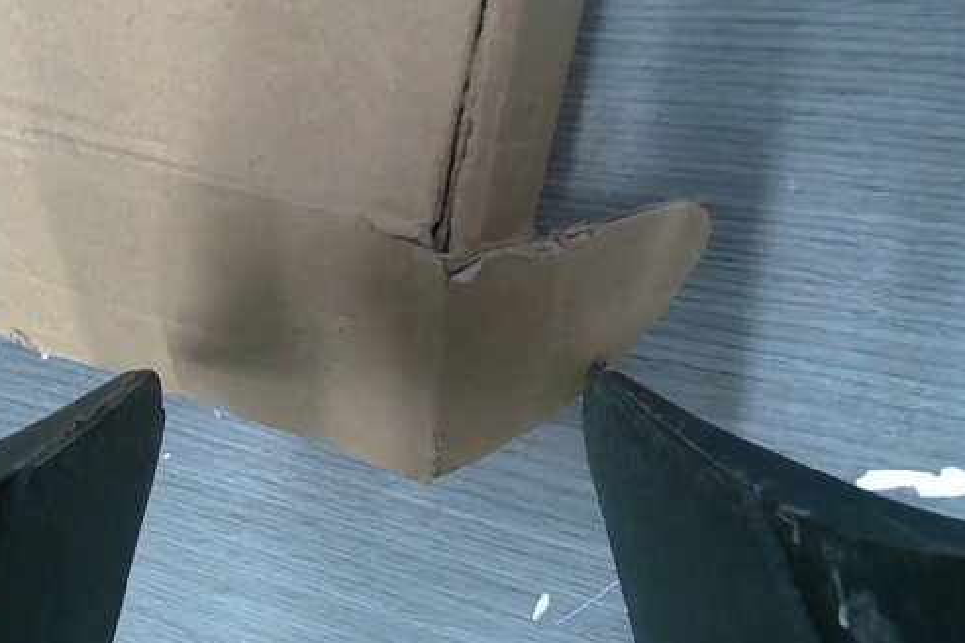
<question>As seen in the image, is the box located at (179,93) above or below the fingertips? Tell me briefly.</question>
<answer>The box located at (179,93) appears above the fingertips in the image.</answer>
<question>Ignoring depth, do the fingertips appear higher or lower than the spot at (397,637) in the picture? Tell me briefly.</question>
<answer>The fingertips are higher in the picture.</answer>
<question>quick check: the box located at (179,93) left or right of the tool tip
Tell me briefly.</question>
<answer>Left, that's it.</answer>
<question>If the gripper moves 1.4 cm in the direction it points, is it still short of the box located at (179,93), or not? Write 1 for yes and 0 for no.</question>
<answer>1</answer>
